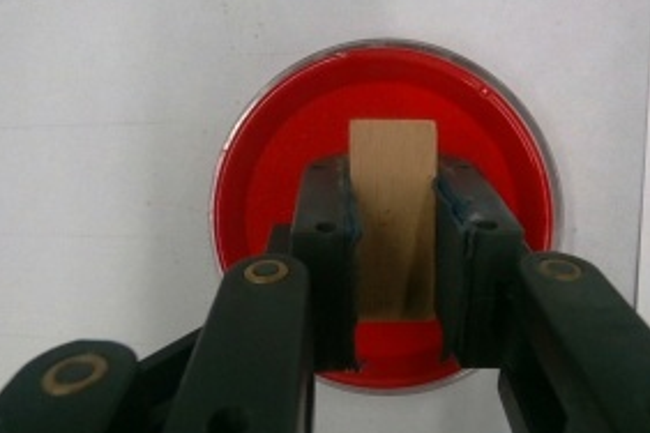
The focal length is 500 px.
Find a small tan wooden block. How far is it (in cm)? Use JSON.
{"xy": [390, 143], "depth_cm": 9.1}
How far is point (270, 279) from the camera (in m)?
0.07
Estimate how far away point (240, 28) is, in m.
0.13
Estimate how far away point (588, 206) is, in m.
0.12
